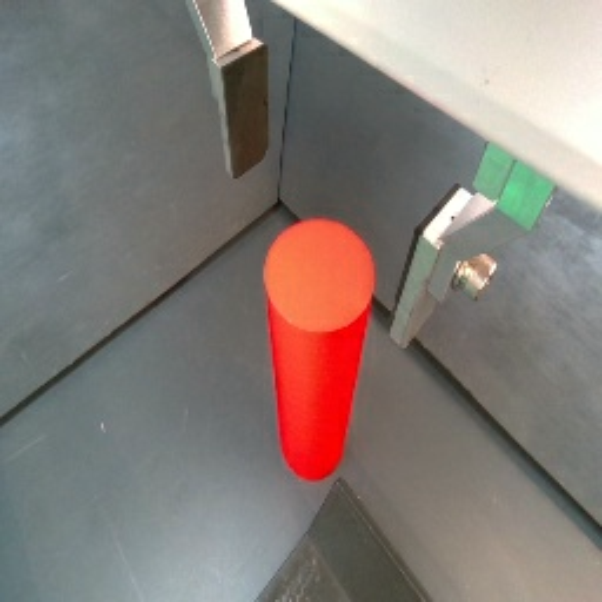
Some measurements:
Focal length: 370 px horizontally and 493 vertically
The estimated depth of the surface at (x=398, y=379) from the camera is 0.309m.
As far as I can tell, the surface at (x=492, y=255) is 0.285m from the camera.
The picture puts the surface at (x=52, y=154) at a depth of 0.297m.
